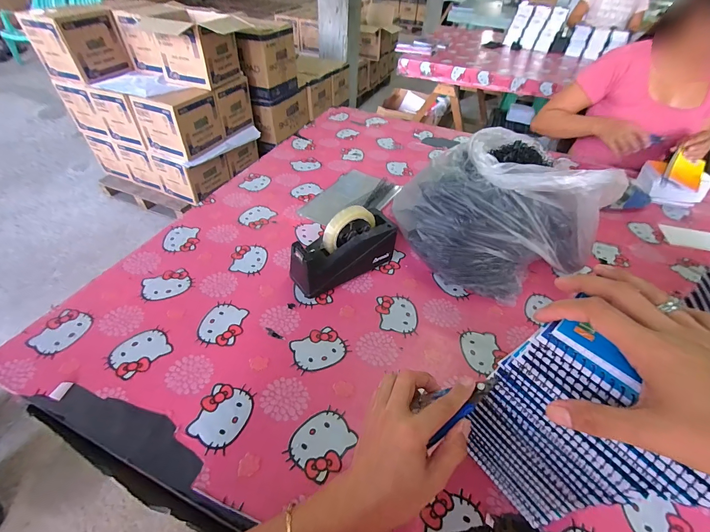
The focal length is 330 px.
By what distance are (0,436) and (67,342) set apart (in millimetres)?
1277

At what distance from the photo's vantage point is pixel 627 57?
95.5cm

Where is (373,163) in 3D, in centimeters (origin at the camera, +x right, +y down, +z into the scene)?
(5.8, -31.6, 101.1)

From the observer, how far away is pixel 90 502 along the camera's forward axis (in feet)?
3.76

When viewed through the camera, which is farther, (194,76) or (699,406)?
(194,76)

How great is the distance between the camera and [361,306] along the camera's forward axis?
0.61 m

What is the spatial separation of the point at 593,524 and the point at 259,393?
1.488ft

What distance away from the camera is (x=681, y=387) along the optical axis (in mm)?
187

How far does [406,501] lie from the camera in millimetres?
273

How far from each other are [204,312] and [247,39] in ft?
7.76

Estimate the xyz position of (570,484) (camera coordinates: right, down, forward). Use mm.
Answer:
(203, 206, 308)

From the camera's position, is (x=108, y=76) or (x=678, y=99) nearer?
(x=678, y=99)

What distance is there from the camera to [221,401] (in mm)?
472

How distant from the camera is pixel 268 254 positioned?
2.285ft

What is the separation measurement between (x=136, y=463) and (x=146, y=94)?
211.0cm

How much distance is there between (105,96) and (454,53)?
7.573 feet

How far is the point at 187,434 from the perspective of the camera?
438mm

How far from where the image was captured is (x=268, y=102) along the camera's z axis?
99.63 inches

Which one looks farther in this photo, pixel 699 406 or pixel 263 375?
pixel 263 375

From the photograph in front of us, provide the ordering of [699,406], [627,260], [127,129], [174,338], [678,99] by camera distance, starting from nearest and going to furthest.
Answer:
[699,406] → [174,338] → [627,260] → [678,99] → [127,129]

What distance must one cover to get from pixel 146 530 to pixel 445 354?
4.179ft

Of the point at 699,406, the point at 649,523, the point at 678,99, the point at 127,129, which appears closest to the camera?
the point at 699,406

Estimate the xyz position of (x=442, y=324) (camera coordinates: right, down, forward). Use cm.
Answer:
(15.8, 10.6, 59.0)
